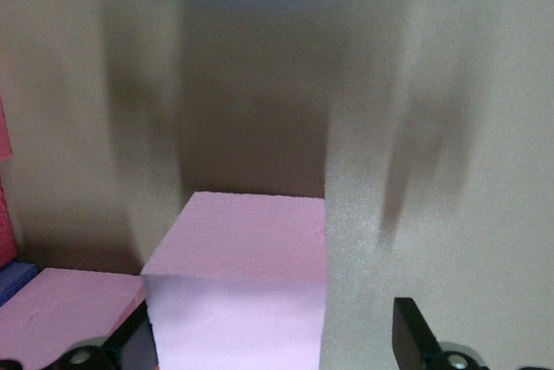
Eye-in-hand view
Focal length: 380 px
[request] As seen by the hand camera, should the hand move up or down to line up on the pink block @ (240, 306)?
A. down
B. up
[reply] B
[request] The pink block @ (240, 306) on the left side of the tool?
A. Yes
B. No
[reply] A
